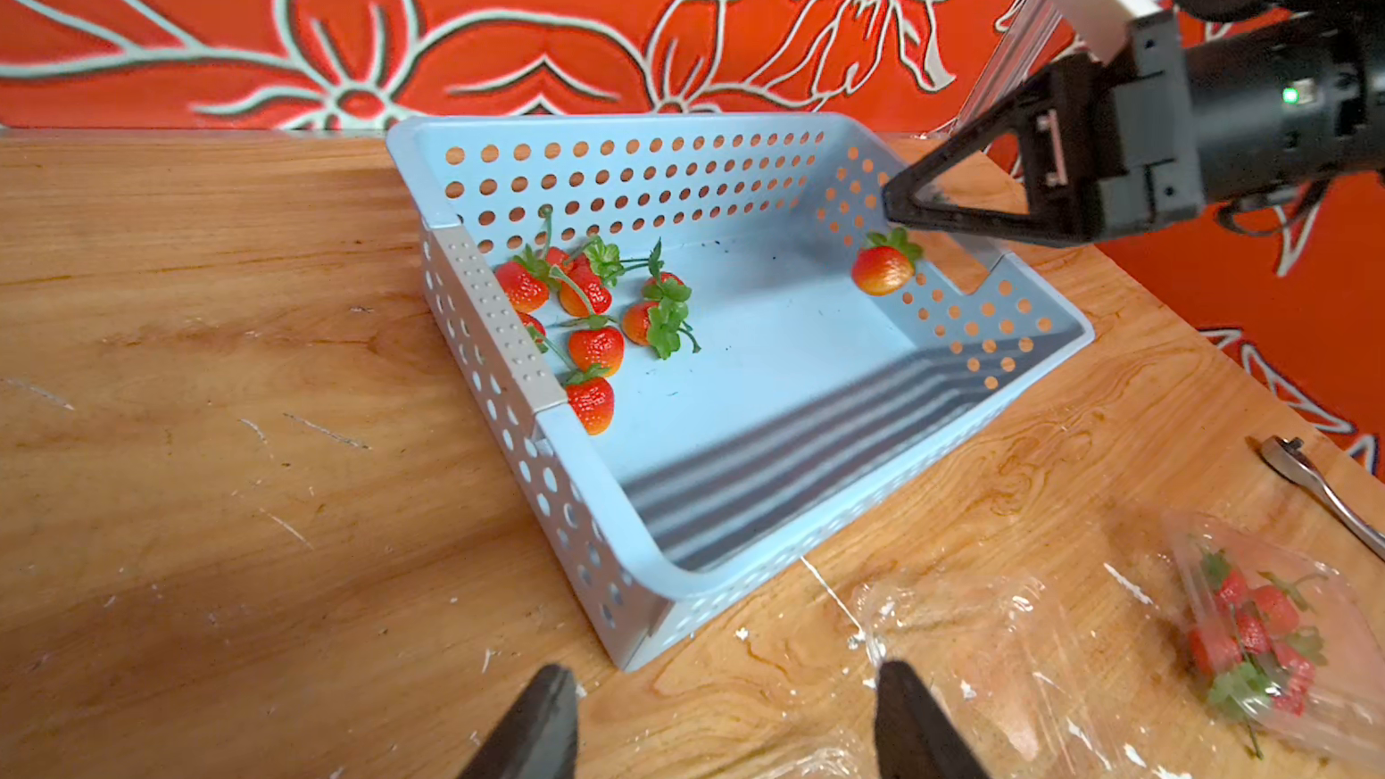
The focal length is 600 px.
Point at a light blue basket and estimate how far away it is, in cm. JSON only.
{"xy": [772, 433], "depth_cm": 30.7}
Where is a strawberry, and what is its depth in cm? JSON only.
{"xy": [885, 266], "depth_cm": 35.4}
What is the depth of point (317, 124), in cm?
36.2
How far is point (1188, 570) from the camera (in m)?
0.341
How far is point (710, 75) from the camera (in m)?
0.502
